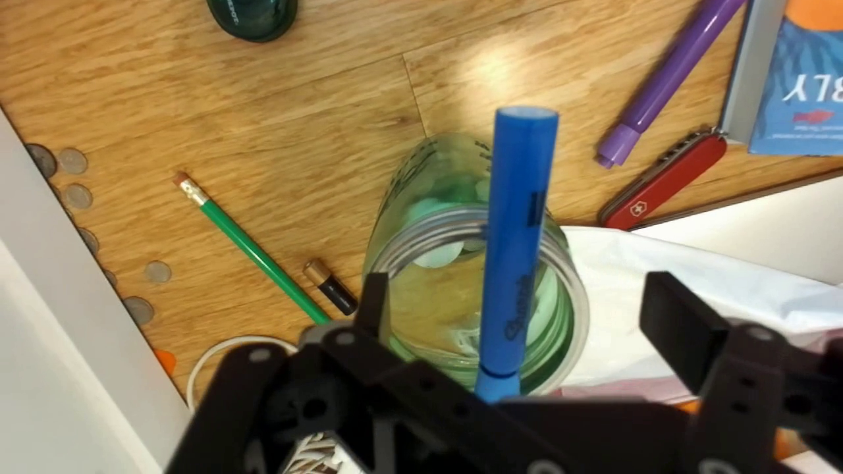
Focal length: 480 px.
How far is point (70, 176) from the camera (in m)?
0.334
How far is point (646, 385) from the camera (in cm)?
37.3
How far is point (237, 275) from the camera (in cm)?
36.1
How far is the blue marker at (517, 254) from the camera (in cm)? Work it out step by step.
True span: about 1.6 cm
Edges: (486, 252), (537, 256)
Apparent span = sqrt((537 - 486)^2 + (256 - 252)^2) = 51 px
Depth = focal length * true span / apparent span = 480 * 1.6 / 51 = 15.1 cm
